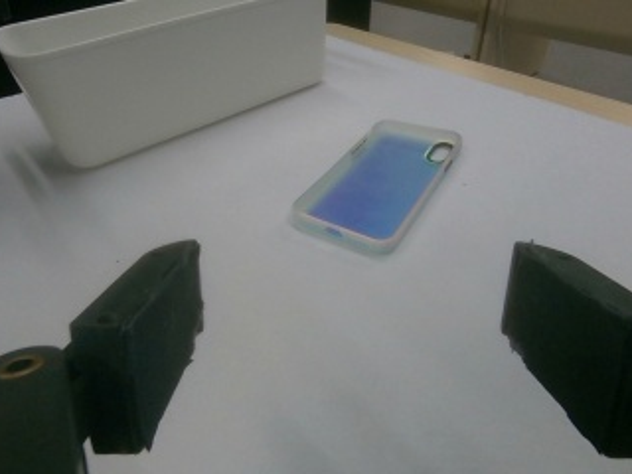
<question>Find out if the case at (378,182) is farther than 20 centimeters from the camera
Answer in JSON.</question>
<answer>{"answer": true}</answer>
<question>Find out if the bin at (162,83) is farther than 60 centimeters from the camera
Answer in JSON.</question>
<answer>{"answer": false}</answer>
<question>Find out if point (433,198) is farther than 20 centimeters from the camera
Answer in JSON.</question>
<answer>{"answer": true}</answer>
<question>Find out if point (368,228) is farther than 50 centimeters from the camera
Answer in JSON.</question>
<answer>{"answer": false}</answer>
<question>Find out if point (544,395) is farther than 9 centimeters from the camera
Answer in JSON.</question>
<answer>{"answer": true}</answer>
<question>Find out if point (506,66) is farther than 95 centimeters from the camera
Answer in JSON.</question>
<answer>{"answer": true}</answer>
